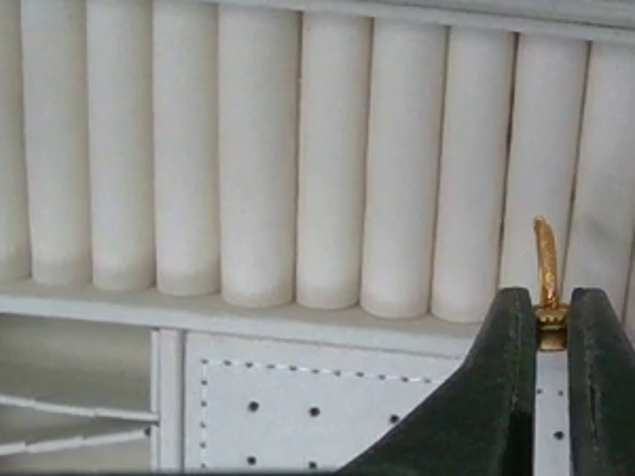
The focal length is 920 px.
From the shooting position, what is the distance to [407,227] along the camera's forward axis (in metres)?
0.18

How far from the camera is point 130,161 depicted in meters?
0.19

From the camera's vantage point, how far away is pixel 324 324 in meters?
0.18

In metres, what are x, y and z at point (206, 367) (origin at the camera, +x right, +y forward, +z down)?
(-0.020, 0.193, 0.025)

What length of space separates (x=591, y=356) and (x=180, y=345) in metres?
0.10

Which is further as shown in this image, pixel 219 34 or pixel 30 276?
pixel 30 276

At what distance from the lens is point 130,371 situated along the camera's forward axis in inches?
8.12

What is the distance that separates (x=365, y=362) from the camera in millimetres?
185

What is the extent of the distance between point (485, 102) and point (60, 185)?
0.09 m

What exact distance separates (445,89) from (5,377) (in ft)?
0.36

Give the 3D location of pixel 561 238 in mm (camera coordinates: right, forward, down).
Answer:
(47, 175, 0)

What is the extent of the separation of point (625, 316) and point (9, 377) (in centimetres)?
12.7

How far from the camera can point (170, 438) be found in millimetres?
196

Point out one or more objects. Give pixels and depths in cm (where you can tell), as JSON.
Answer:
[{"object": "dotted stud panel", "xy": [286, 411], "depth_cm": 19.1}, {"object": "gold ring", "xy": [547, 267]}]

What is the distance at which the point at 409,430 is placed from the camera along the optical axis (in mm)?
89

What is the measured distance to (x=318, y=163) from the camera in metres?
0.18
